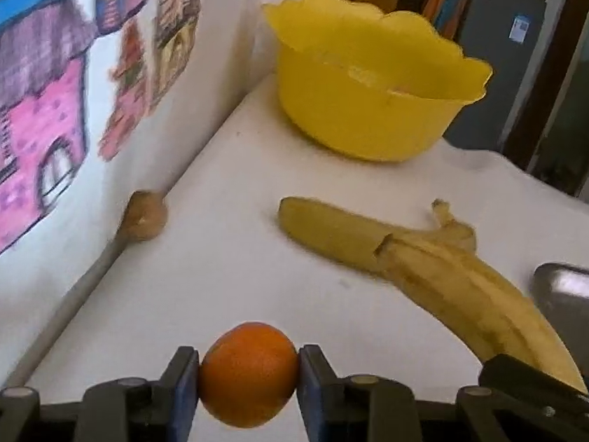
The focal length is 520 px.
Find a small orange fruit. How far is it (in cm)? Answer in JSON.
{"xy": [248, 375], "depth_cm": 14.0}
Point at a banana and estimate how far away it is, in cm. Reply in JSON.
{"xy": [493, 318], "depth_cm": 18.2}
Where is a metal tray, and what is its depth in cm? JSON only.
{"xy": [586, 305], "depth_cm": 34.9}
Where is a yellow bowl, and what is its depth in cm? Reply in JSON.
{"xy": [376, 59], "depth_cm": 53.2}
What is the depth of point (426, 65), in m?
0.508
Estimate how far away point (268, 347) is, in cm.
14.5
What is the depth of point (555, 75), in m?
2.038
